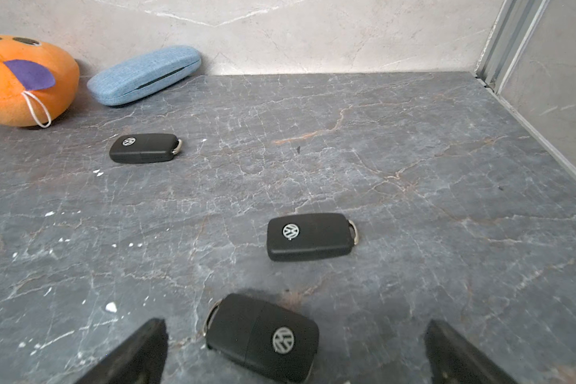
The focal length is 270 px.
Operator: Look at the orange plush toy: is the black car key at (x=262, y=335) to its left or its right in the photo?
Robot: right
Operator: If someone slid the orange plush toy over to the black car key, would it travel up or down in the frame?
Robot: down
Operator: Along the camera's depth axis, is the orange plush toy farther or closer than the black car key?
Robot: farther
